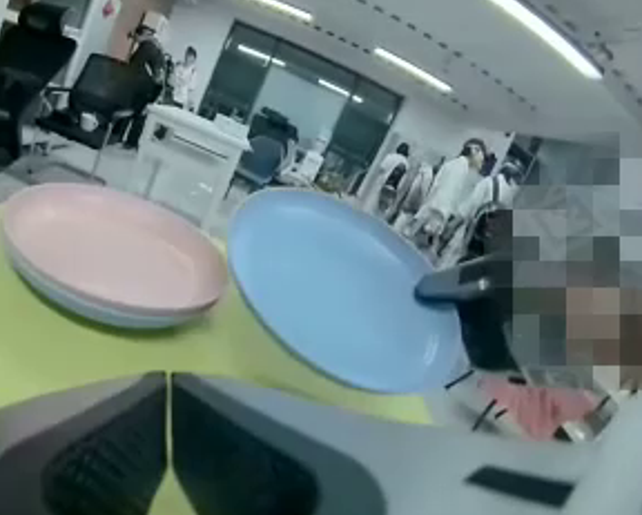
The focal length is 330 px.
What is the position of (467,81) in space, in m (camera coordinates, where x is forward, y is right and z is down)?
(5.010, 2.386, -2.514)

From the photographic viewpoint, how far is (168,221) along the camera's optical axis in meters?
0.404

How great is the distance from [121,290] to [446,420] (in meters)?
2.160

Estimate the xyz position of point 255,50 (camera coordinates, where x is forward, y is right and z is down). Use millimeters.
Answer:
(4545, -778, -3136)

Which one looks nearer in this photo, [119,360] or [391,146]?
[119,360]

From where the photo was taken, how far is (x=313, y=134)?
17.109ft

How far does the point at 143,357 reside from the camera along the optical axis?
24.1 cm

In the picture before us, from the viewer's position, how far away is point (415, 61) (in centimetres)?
508.5

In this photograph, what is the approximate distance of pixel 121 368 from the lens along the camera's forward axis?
216 millimetres

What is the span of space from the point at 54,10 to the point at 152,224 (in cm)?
136.9

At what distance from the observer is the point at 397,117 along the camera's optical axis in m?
5.494

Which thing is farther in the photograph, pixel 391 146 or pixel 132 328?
pixel 391 146

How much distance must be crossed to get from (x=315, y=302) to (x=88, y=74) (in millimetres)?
2456

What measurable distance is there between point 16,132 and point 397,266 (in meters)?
1.400

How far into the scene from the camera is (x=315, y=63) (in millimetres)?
4847

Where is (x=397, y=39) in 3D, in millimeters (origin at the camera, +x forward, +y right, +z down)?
(4518, 1314, -2996)

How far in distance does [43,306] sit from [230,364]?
17.5 centimetres

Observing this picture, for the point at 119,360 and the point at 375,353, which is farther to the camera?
the point at 375,353

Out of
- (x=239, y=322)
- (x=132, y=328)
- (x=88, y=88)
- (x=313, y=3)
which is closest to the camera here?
(x=132, y=328)

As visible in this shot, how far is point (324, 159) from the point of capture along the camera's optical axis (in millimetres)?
5383

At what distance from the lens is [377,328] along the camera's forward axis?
1.149 feet

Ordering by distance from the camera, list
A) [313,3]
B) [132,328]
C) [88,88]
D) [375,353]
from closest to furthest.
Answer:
[132,328] → [375,353] → [88,88] → [313,3]

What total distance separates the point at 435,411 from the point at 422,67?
185.23 inches
